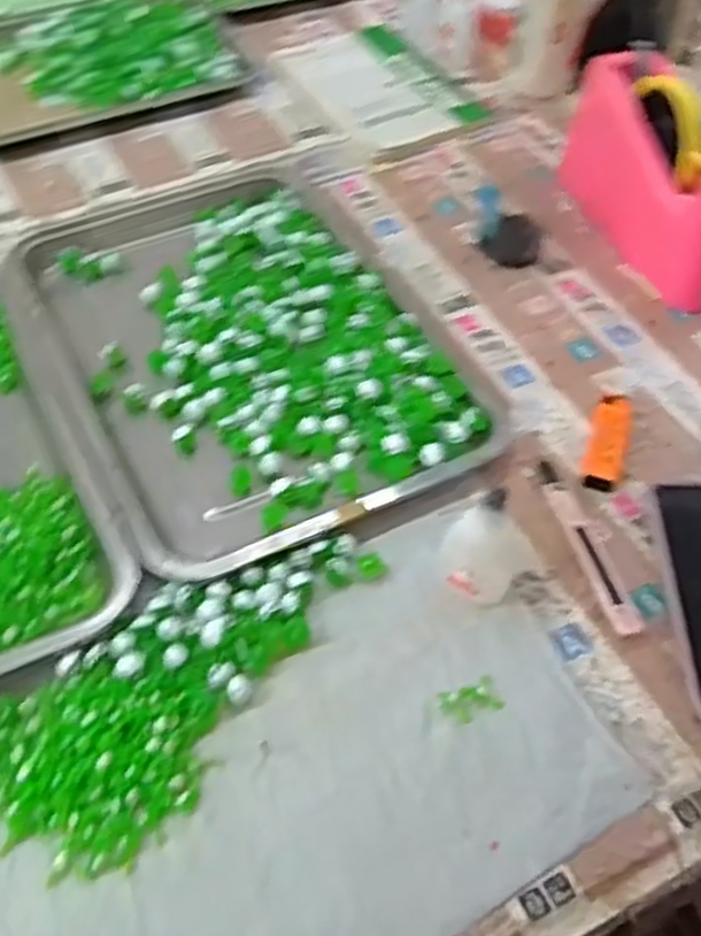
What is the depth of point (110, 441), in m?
0.64
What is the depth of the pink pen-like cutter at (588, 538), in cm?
55.5
